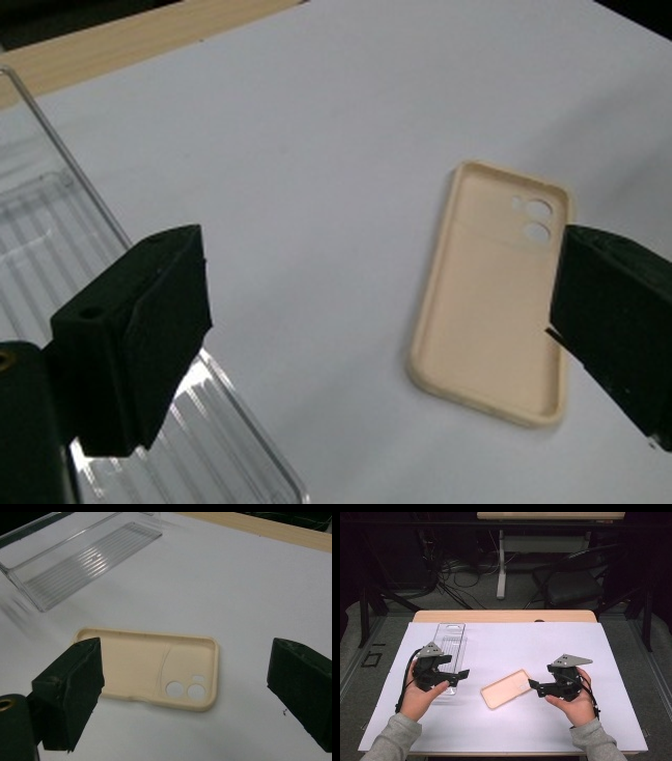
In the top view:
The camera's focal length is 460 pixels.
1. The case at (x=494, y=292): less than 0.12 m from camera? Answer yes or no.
no
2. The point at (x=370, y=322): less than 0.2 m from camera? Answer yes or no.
no
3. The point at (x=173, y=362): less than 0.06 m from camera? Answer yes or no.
no
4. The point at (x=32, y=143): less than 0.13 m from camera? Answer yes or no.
no
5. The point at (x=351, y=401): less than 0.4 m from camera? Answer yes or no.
yes
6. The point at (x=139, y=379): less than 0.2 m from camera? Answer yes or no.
yes
